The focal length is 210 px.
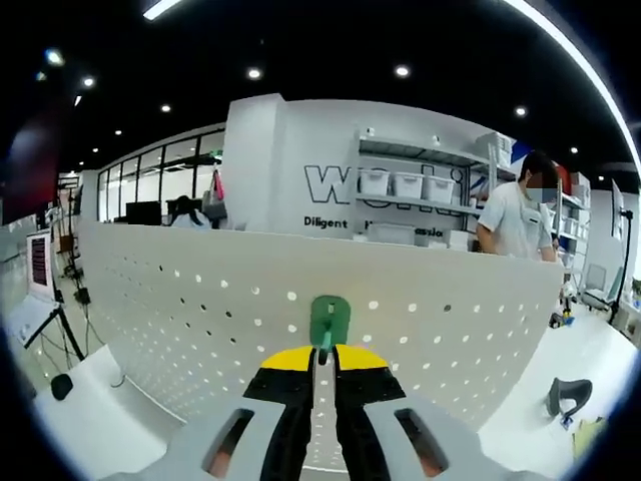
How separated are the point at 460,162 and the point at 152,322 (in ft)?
9.102

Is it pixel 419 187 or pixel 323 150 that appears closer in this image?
pixel 419 187

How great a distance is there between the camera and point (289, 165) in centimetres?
249.5

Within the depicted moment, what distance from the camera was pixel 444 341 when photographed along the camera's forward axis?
0.409ft

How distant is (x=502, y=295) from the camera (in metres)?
0.112

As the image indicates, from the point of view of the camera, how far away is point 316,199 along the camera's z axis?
8.316ft

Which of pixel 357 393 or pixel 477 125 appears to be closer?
pixel 357 393

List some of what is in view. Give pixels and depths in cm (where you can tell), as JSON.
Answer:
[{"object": "green hook assembly", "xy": [329, 320], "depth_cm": 13.1}, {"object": "white perforated mounting plate", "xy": [199, 301], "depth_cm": 14.8}, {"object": "white desk", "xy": [89, 421]}]

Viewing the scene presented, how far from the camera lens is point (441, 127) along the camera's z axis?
2.157 meters

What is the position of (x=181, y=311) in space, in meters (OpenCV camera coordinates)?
(-0.130, 0.058, 0.155)

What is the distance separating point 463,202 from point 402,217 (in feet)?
2.914

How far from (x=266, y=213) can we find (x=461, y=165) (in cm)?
248.0

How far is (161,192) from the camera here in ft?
10.990

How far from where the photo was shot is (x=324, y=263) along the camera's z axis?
12.6 centimetres

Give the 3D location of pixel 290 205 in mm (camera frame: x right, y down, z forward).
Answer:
(-415, -523, 2587)

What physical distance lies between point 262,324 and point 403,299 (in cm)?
9.8

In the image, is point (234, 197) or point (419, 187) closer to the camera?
point (419, 187)

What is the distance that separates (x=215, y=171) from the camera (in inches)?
87.02
